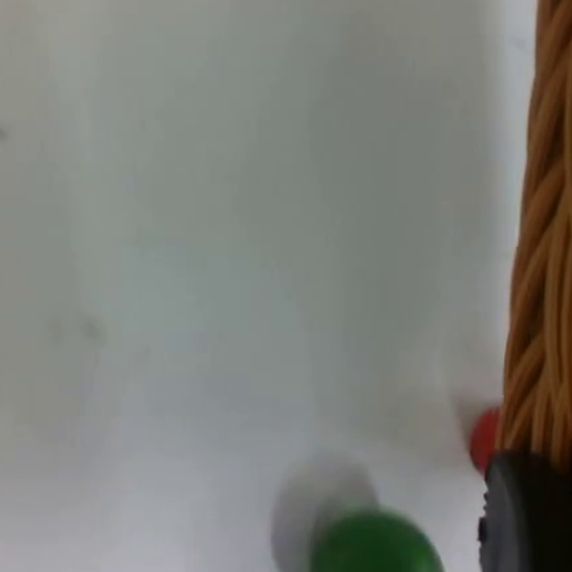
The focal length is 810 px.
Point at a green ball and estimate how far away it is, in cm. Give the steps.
Pixel: (372, 547)
Opposite edges: (312, 549), (434, 549)
Span in pixels = 434 − 312 = 122 px
Physical span ≈ 4.0 cm
Depth = focal length × physical span / span in pixels = 810 × 4.0 / 122 = 26.6 cm
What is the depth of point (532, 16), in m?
0.316
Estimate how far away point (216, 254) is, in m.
0.258
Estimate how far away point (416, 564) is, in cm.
25.7
